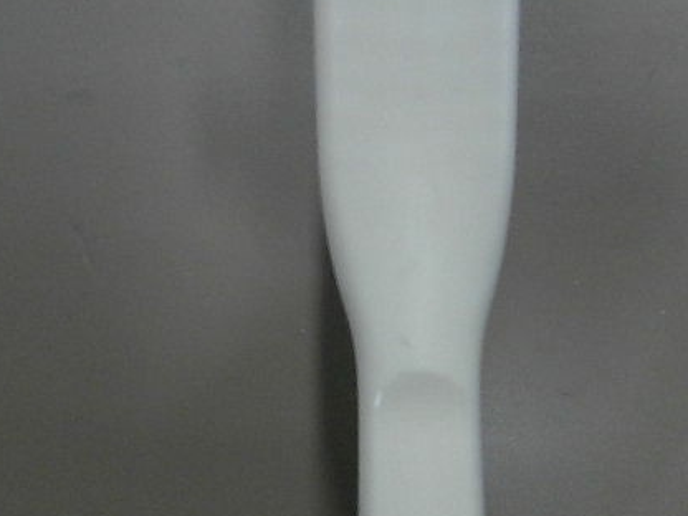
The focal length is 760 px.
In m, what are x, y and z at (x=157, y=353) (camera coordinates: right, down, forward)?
(-0.082, 0.042, 0.339)

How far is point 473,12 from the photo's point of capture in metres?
0.142

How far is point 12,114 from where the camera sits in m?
0.333

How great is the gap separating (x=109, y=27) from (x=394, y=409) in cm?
24.6

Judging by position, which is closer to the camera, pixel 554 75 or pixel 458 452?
pixel 458 452

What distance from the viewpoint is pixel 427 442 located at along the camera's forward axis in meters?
0.146

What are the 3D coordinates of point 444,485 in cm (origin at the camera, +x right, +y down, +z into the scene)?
(1.9, 4.3, 14.6)

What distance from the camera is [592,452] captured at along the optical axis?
12.89 inches

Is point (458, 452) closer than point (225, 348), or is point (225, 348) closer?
point (458, 452)

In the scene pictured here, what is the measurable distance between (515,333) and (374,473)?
0.622 ft

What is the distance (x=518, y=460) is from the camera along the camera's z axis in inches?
13.01

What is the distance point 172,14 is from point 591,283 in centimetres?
21.1

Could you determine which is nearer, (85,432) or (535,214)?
(535,214)

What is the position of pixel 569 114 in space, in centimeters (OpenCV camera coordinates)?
(9.3, -5.9, 31.3)

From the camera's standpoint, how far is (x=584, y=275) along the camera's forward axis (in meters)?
0.320

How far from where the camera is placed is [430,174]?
144 millimetres

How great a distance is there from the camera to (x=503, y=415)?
32.9 cm

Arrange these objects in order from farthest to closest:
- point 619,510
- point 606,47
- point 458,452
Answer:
point 619,510, point 606,47, point 458,452

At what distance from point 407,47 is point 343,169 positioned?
1.02 inches

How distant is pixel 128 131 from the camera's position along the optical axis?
33.0cm

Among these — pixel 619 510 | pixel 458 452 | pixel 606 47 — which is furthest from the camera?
pixel 619 510

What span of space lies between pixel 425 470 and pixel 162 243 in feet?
0.707

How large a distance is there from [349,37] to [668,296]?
228 mm
